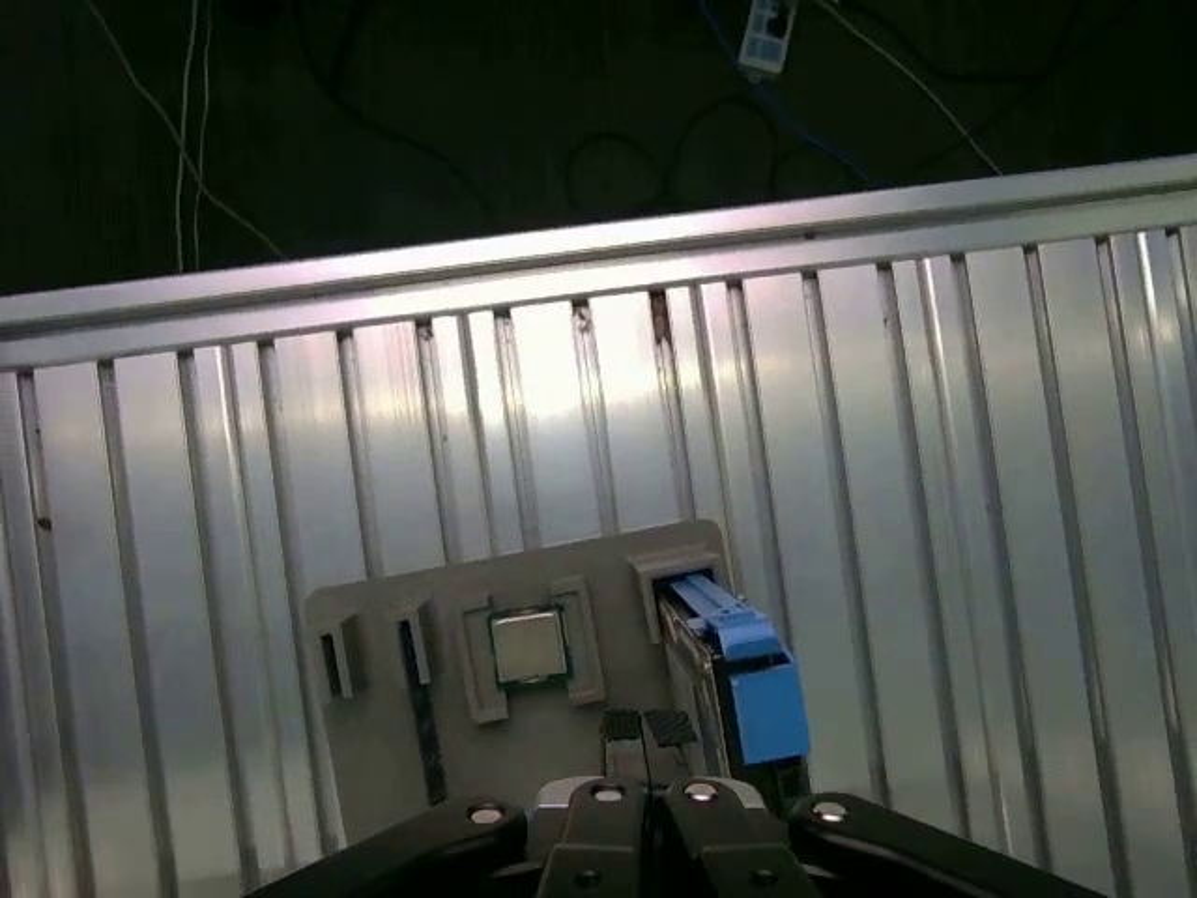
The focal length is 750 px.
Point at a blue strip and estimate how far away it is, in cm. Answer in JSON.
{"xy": [721, 627], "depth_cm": 22.3}
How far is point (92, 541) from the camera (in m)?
0.37
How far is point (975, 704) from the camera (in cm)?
38.1
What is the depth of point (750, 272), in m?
0.38
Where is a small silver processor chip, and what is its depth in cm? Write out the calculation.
Pixel: (528, 646)
Edge pixels: (524, 612), (534, 681)
Size in the image = √((534 - 524)² + (681 - 612)²) = 70 px
Physical size ≈ 3.3 cm
Distance = focal length × physical size / size in the image = 750 × 3.3 / 70 = 35.4 cm
